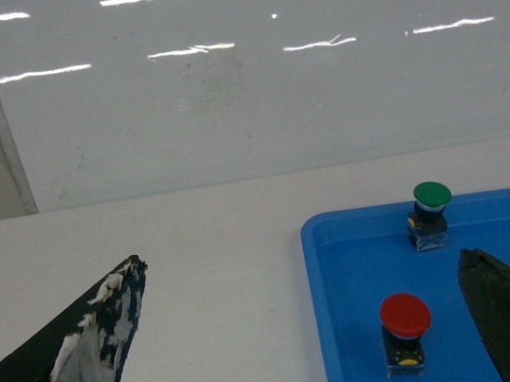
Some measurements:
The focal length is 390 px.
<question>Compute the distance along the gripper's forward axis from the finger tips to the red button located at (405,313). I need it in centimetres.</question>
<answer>12.4</answer>
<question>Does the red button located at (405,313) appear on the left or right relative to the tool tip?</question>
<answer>right</answer>
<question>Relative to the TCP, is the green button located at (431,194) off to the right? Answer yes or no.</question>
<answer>yes</answer>
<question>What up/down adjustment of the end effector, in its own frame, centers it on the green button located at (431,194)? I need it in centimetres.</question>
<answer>down: 14.8</answer>
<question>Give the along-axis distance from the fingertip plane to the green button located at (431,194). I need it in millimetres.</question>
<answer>260</answer>
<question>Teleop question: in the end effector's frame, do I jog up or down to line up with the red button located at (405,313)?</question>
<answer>down</answer>
